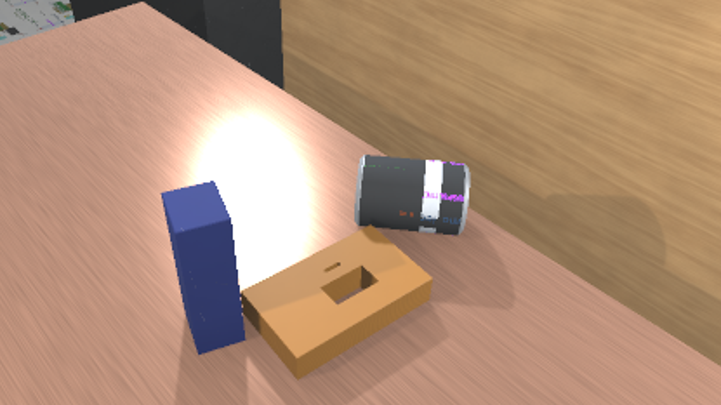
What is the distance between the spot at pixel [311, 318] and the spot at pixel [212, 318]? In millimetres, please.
84

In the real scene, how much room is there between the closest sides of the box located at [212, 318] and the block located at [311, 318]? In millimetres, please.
7

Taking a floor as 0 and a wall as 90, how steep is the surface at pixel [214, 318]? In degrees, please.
90

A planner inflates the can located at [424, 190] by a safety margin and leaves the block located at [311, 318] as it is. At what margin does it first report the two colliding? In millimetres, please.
7

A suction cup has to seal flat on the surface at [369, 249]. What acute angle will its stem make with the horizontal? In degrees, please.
90

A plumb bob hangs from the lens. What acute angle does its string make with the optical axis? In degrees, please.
49

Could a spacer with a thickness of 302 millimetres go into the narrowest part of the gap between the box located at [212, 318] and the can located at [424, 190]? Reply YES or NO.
NO

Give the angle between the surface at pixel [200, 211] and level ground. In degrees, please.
0

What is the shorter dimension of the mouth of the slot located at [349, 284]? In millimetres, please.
25

